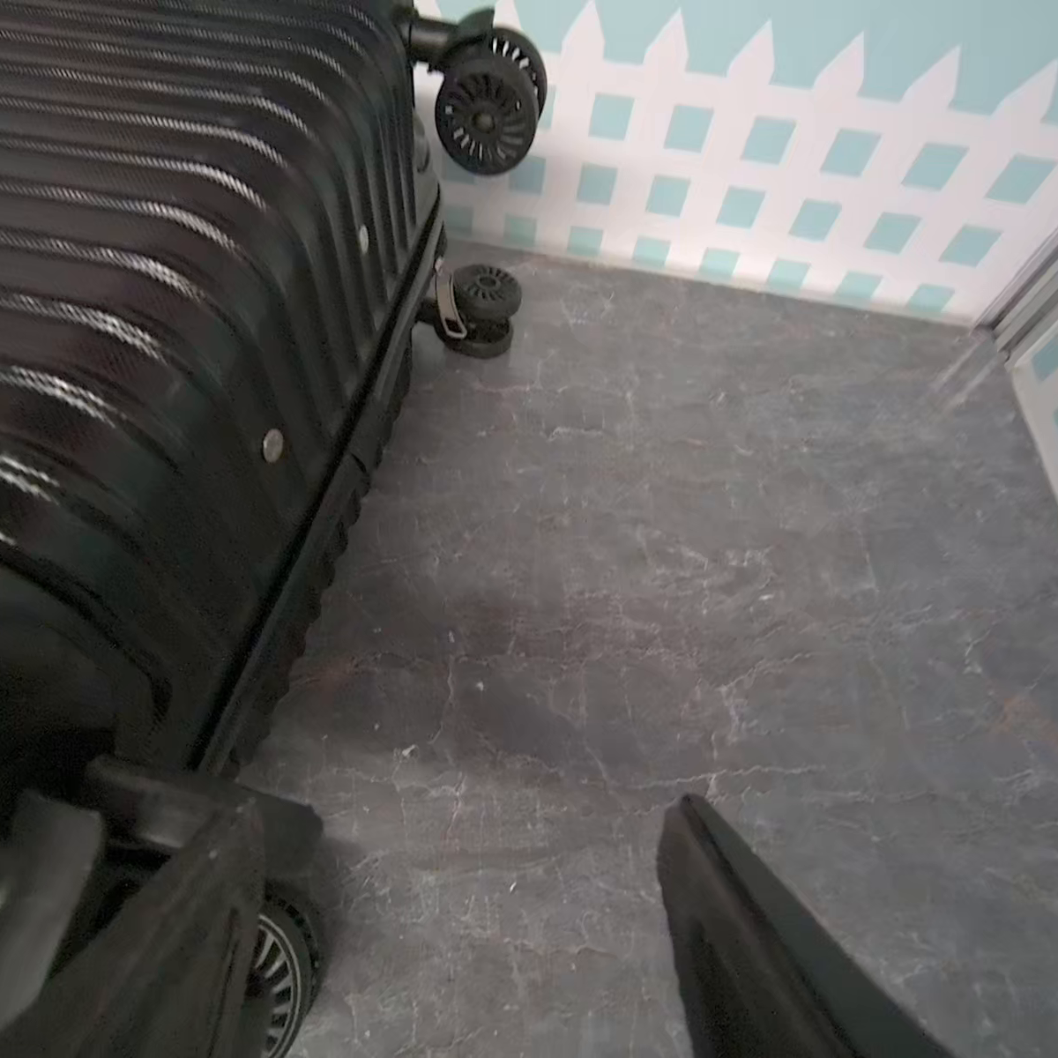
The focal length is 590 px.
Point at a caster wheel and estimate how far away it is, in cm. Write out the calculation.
Location: (484, 104)
Opposite edges: (436, 96), (536, 131)
Apparent span = sqrt((536 - 436)**2 + (131 - 96)**2) = 106 px
Physical span ~ 6.4 cm
Depth = focal length * physical span / apparent span = 590 * 6.4 / 106 = 35.6 cm
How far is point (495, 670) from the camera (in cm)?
32.3
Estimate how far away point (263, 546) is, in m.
0.214
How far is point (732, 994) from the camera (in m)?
0.072
